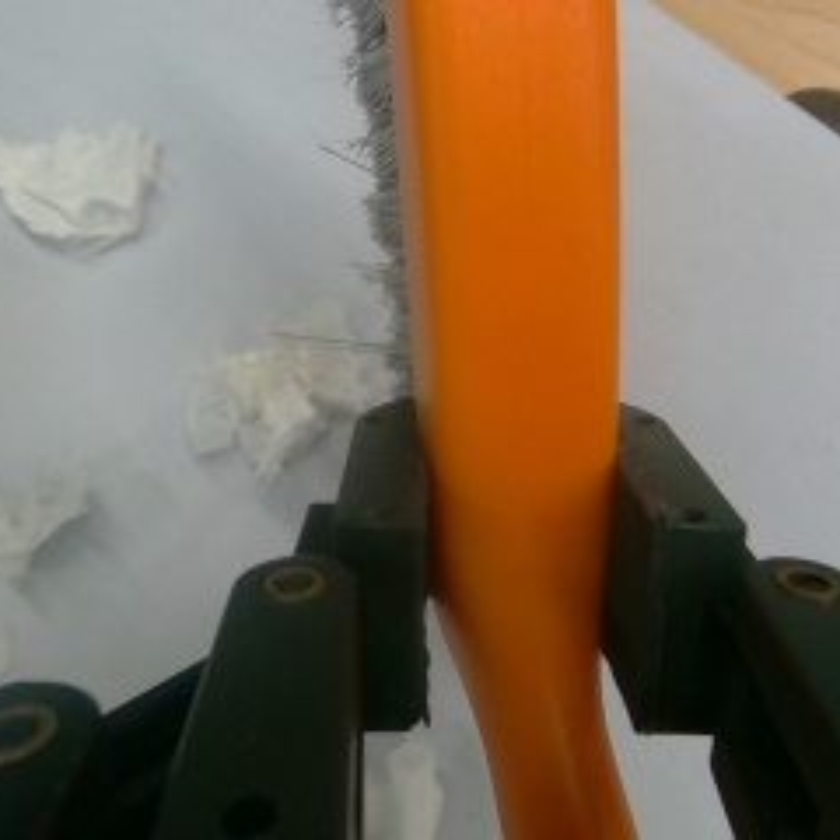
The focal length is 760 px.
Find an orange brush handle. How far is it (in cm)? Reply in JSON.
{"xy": [502, 61], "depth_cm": 7.5}
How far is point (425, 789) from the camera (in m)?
0.170
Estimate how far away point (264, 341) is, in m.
0.206
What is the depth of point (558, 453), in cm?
8.5
